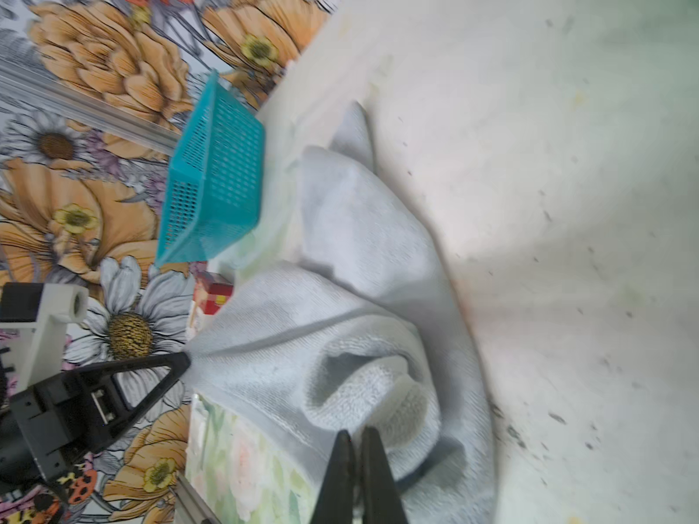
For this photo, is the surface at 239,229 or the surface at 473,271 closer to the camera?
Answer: The nearer one is the surface at 473,271.
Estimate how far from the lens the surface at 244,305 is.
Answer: That's 30.5 centimetres.
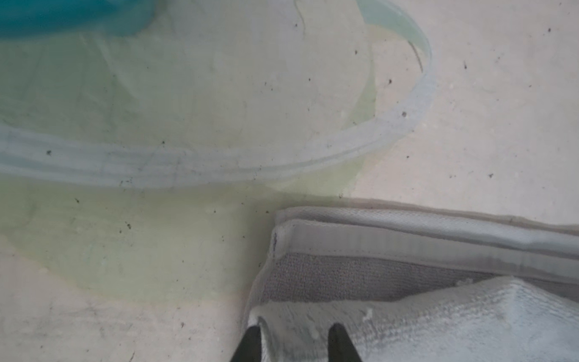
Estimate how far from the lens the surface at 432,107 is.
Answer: That's 16.8 centimetres.
